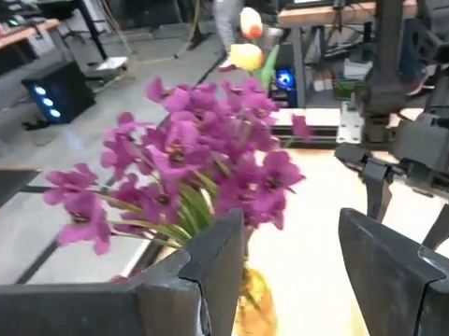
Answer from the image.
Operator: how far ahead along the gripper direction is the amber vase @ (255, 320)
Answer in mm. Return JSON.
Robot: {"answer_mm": 189}
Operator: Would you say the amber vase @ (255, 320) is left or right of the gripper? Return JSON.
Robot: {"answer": "left"}
